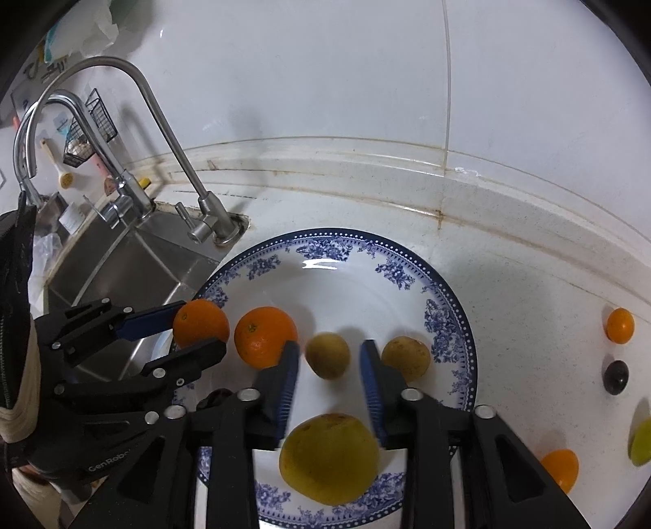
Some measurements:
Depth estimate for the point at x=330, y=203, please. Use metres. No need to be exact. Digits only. 0.25
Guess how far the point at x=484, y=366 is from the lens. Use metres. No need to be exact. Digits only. 0.13
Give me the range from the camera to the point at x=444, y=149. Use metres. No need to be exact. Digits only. 0.17
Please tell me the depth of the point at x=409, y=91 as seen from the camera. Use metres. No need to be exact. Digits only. 0.14
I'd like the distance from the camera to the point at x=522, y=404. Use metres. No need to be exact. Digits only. 0.11
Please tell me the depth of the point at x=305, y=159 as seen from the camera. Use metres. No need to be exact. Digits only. 0.24
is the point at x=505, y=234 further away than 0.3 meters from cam no
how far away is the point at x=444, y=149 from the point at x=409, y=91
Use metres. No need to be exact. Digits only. 0.06
